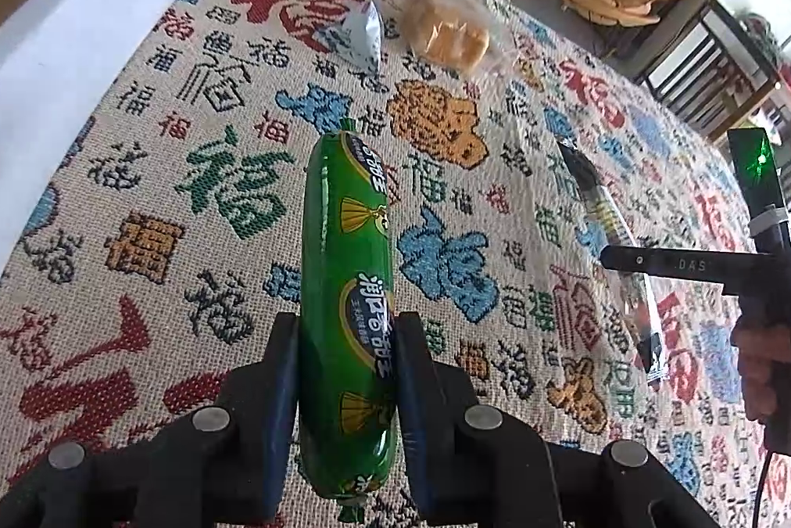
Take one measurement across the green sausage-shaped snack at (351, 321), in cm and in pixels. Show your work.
Physical span ~ 2.1 cm
Edge pixels: (301, 321), (390, 321)
Apparent span = 390 - 301 = 89 px
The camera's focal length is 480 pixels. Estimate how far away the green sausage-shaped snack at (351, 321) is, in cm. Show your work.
Depth = focal length * physical span / apparent span = 480 * 2.1 / 89 = 11.3 cm
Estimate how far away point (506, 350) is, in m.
0.274
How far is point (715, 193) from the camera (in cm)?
61.2
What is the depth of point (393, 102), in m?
0.365
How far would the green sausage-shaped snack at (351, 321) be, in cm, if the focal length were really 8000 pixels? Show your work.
Depth = focal length * physical span / apparent span = 8000 * 2.1 / 89 = 188.8 cm
